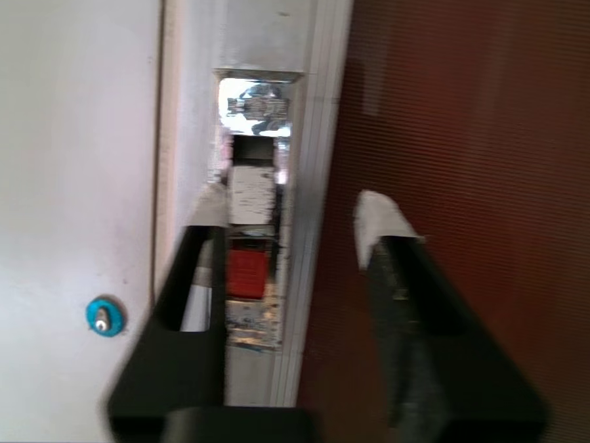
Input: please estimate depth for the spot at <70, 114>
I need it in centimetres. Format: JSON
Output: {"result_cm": 38.8}
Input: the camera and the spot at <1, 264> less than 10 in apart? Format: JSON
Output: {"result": false}
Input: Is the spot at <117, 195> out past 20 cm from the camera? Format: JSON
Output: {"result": true}
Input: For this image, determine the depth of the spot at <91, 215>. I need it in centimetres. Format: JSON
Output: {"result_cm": 41.7}
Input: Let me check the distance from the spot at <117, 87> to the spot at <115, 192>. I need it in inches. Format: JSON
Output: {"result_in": 3.9}
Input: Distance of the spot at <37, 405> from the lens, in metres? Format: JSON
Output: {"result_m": 0.490}
